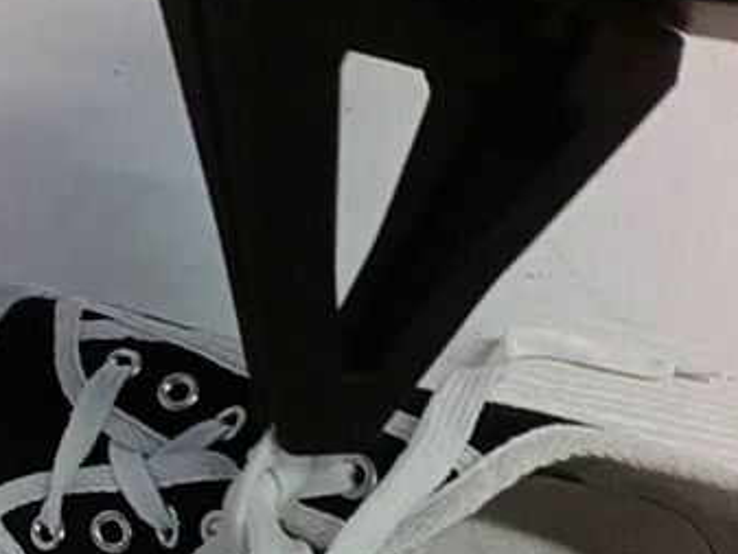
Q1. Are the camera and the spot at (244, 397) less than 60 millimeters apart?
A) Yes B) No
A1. B) No

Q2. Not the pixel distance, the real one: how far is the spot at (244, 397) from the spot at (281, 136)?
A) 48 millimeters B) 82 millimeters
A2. B) 82 millimeters

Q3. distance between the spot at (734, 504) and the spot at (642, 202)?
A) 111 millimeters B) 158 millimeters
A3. B) 158 millimeters

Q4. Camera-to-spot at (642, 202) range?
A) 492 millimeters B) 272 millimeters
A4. B) 272 millimeters

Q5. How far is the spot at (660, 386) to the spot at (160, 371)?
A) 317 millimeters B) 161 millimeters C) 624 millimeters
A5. B) 161 millimeters

